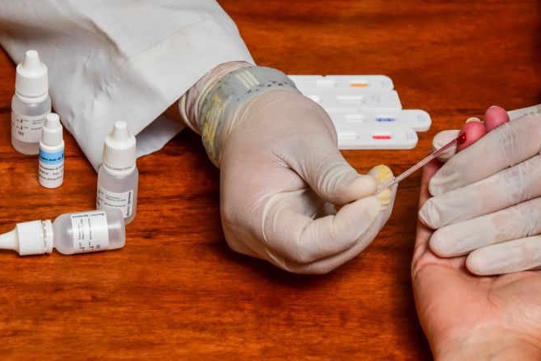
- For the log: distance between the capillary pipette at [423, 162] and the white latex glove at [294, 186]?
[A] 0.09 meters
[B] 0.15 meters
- [A]
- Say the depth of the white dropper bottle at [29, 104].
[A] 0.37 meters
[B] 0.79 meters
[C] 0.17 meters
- [B]
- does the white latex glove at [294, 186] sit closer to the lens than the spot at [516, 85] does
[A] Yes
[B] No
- [A]
